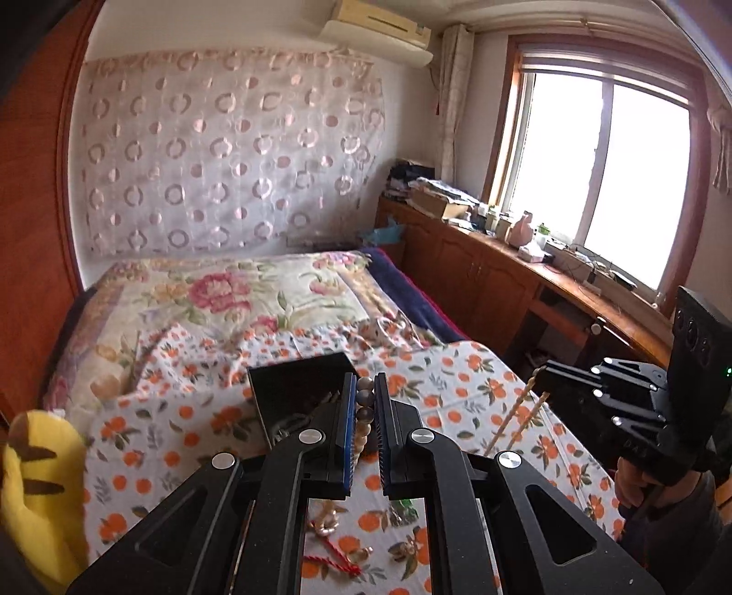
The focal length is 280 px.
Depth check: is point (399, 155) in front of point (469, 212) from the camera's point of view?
no
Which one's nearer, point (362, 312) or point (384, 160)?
Of point (362, 312) and point (384, 160), the one in front from the camera's view is point (362, 312).
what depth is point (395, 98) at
Point (395, 98) lies at roughly 1.78 m from the camera.
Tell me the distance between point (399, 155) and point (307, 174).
The vector from point (399, 155) to point (307, 174) has a length of 0.80 m.
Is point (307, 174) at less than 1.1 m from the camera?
no
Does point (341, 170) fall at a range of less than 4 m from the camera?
yes
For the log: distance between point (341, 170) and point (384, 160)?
A string stretched from point (341, 170) to point (384, 160) would measure 0.39 m.
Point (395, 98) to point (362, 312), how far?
Point (362, 312) lies at a distance from point (395, 98) of about 1.87 m.
